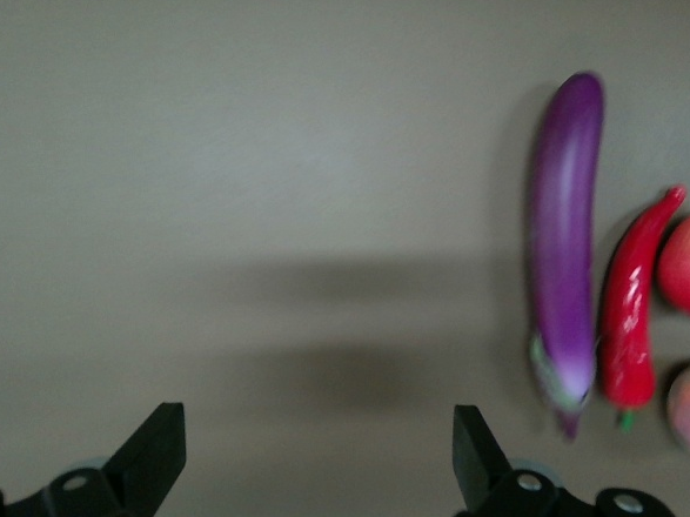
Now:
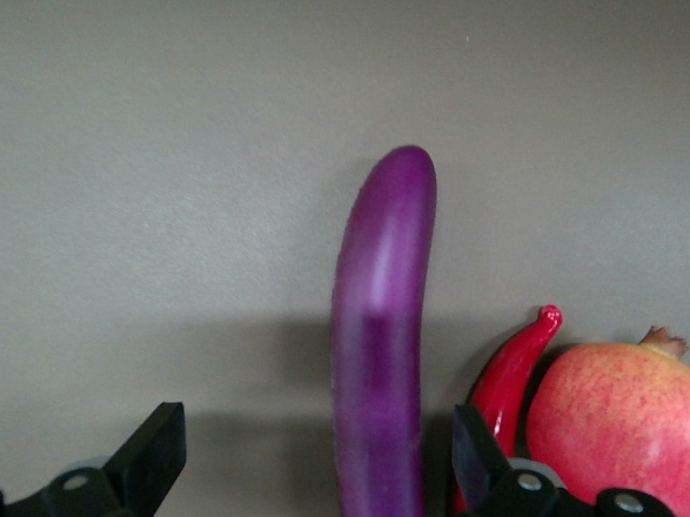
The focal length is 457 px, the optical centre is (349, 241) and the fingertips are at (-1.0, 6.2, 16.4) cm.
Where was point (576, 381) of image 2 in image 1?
out of view
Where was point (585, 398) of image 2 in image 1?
out of view
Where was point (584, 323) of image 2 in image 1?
out of view
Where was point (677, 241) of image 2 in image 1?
out of view
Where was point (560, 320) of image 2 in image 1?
[684, 194]
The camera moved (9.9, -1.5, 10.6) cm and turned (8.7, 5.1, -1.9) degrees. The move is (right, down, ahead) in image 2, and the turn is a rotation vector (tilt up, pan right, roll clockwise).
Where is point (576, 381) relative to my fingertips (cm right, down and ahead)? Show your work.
In image 1: out of view, so can't triangulate
Depth ≈ 19.1 cm
Right of the camera = (x - centre x) × depth / focal length = (576 - 349) × 19.1 / 457 = 9.5 cm
Down from the camera = (y - centre y) × depth / focal length = (381 - 241) × 19.1 / 457 = 5.9 cm
Offset = (right, down, depth) - fingertips = (9.5, 5.9, 19.1) - (-1.0, 6.2, 16.4) = (10.5, -0.3, 2.7) cm
Would closing now pinch that exact spot? no
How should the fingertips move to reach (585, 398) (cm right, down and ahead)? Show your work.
In image 1: out of view, so can't triangulate
Depth ≈ 18.4 cm
Right of the camera = (x - centre x) × depth / focal length = (585 - 349) × 18.4 / 457 = 9.5 cm
Down from the camera = (y - centre y) × depth / focal length = (398 - 241) × 18.4 / 457 = 6.3 cm
Offset = (right, down, depth) - fingertips = (9.5, 6.3, 18.4) - (-1.0, 6.2, 16.4) = (10.5, 0.1, 2.0) cm
Would closing now pinch that exact spot? no
